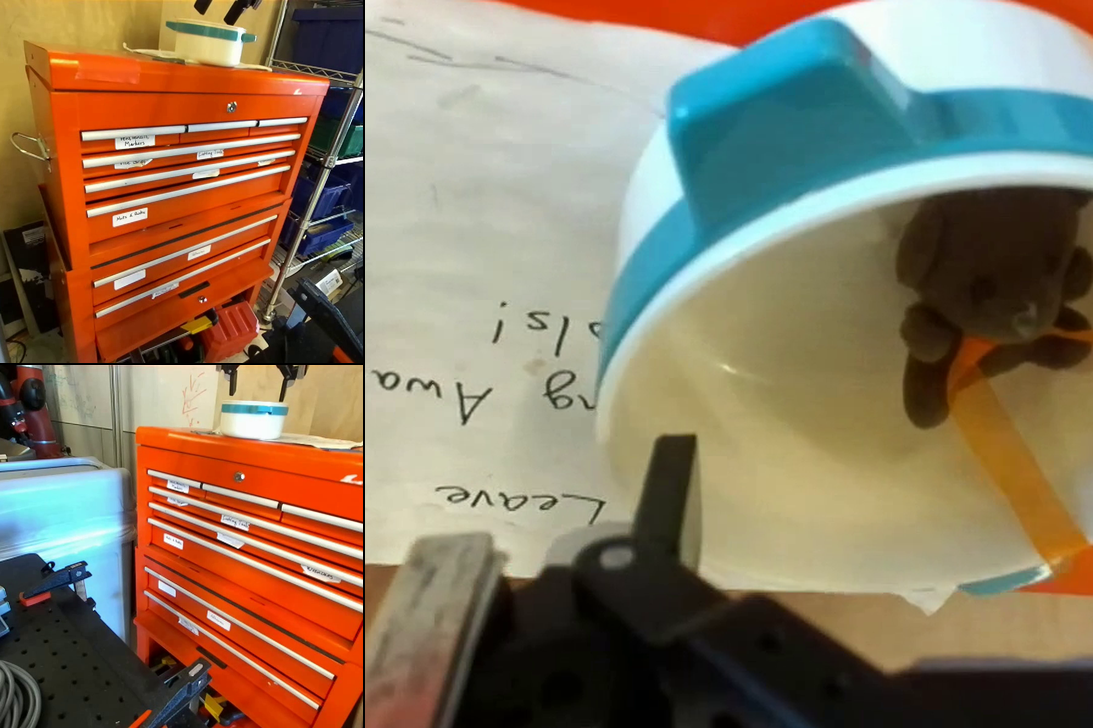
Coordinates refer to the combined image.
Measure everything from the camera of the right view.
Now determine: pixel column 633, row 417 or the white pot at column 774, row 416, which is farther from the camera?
the white pot at column 774, row 416
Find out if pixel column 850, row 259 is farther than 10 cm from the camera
yes
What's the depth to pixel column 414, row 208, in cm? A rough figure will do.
20 cm
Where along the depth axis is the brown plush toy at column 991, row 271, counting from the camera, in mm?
172 mm
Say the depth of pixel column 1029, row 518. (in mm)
197 mm
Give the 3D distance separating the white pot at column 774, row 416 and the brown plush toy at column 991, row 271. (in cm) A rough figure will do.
7 cm
